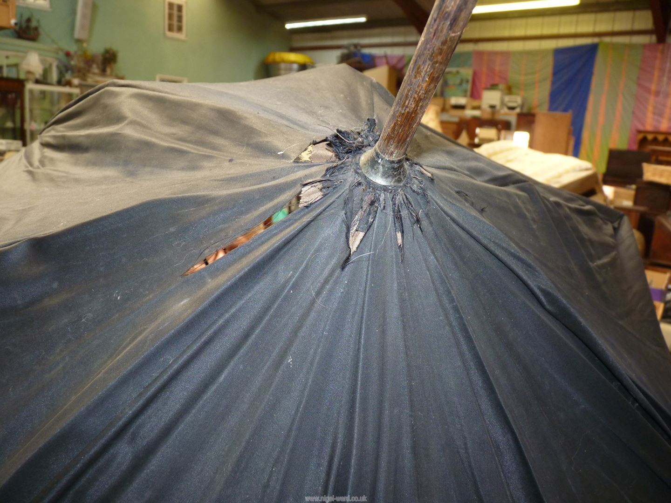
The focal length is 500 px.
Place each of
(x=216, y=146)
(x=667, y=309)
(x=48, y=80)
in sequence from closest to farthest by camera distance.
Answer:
(x=216, y=146) < (x=667, y=309) < (x=48, y=80)

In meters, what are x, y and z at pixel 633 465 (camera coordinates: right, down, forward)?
(0.62, 0.44, 1.03)

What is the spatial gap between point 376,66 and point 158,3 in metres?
4.19

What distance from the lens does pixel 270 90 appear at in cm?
154

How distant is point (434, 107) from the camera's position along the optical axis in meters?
4.21

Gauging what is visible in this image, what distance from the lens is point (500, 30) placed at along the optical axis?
28.9ft

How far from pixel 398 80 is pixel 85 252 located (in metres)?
9.12

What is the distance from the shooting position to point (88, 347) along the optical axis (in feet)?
2.79

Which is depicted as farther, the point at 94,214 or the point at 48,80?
the point at 48,80

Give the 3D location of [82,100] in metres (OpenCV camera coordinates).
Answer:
(-0.83, -0.50, 1.63)

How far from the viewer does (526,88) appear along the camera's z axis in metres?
8.41

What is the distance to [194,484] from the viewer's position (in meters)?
0.74

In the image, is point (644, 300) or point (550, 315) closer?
point (550, 315)

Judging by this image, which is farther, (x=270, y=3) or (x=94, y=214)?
(x=270, y=3)

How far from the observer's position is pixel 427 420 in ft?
2.70

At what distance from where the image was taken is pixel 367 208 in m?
0.92

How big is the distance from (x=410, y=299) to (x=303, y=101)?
803 mm

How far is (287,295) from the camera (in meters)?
0.85

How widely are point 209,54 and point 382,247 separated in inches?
353

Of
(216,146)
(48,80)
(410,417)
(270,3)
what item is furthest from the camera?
(270,3)

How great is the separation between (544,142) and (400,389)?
4.88 m

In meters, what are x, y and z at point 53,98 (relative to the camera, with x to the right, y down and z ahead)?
(-3.32, -1.80, 5.86)

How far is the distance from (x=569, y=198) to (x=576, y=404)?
0.86m
